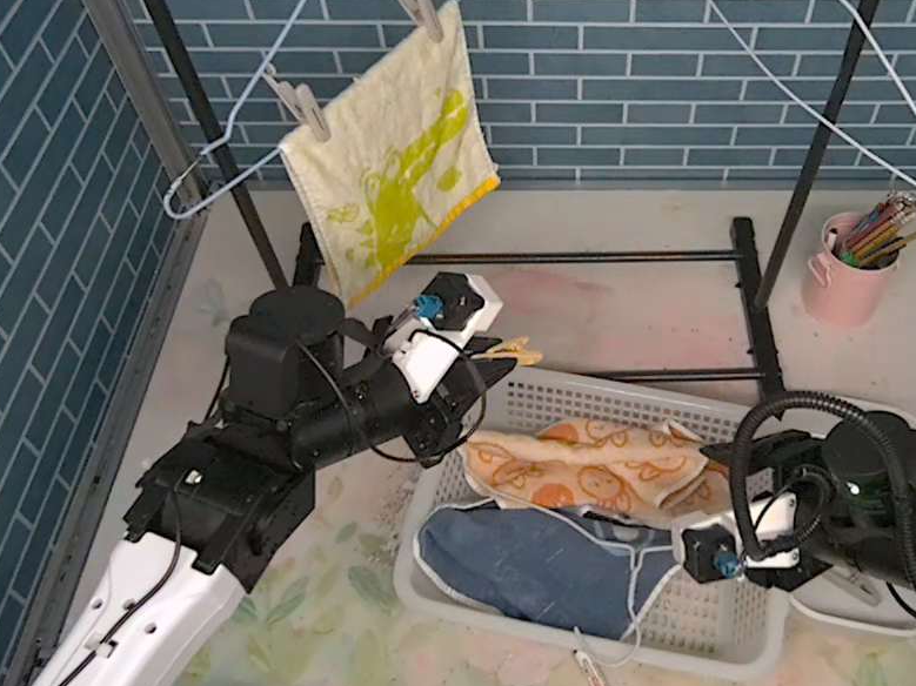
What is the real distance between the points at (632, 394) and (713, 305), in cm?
24.6
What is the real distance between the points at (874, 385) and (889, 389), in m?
0.018
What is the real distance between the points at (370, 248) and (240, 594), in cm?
43.7
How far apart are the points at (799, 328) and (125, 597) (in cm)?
83.5
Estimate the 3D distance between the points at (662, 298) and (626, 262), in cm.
6.7
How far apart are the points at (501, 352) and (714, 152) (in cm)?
64.0
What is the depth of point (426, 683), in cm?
82.0
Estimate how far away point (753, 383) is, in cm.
103.0
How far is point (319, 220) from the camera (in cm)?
79.1
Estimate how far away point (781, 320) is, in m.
1.088
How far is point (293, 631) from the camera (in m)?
0.850
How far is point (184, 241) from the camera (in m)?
1.230
